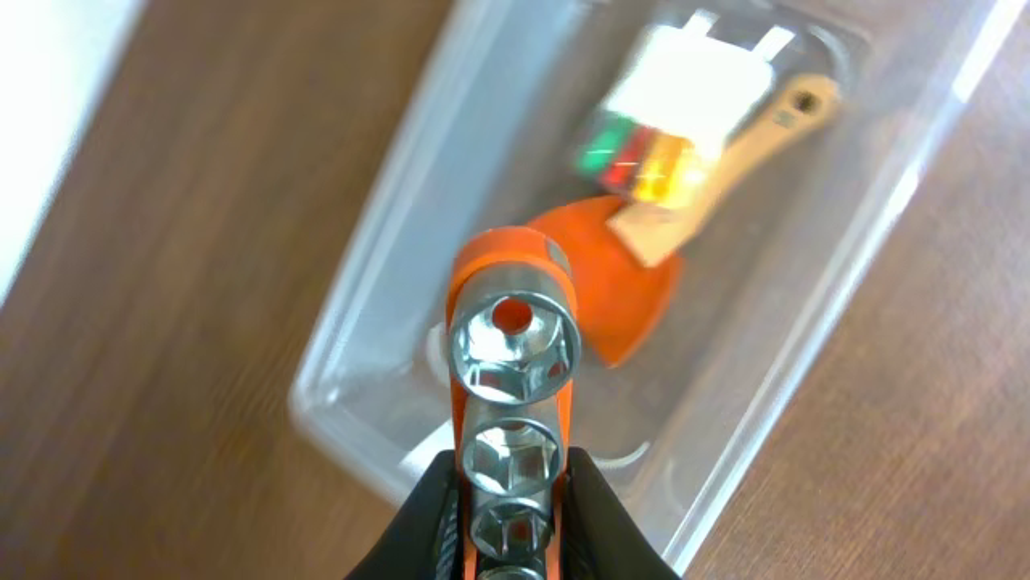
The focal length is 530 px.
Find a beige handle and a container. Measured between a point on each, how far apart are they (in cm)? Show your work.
Beige handle: at (652, 227), depth: about 28.6 cm
Container: at (673, 413), depth: about 30.5 cm
Gap in the image plane: about 10.7 cm
Depth gap = 30.5 - 28.6 = 1.9 cm
Straight-line distance = sqrt(gap in the image plane^2 + depth gap^2) = sqrt(10.7^2 + 1.9^2) = 10.9 cm
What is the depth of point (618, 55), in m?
0.311
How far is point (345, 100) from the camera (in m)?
0.354
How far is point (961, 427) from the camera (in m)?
0.271
